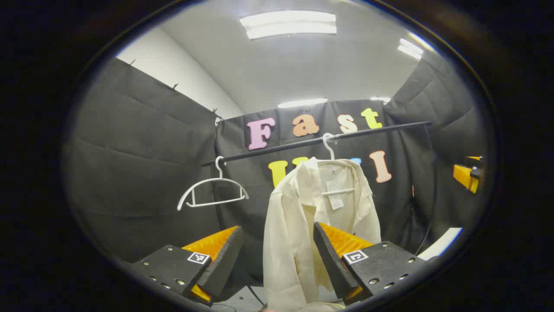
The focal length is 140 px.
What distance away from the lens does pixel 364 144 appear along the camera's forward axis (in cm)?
97.0

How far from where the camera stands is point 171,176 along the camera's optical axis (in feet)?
2.362

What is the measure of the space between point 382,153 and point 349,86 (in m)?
1.904

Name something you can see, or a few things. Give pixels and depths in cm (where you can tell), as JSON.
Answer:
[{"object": "rail", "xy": [368, 131], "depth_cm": 36.4}, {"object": "cream shirt", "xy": [303, 225], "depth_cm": 25.2}, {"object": "white hanger", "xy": [330, 149]}]

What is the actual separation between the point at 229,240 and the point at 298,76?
2.572 metres

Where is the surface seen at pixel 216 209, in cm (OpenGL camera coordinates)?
(-51.1, -49.0, -103.4)

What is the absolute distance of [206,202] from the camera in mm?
954

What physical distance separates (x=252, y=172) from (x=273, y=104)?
7.126ft

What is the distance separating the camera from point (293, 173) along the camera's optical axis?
0.305 meters

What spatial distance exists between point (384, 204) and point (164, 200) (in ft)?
4.948

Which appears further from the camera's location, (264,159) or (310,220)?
(264,159)

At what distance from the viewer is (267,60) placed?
167.0 cm

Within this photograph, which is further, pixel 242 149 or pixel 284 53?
pixel 284 53

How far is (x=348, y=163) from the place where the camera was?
0.425 m

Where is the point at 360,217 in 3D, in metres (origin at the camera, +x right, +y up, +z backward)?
(0.261, -0.206, -0.334)

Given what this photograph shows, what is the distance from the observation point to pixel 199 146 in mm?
1067

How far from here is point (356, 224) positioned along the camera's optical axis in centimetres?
33.7

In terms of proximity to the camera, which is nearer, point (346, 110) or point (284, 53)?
point (346, 110)
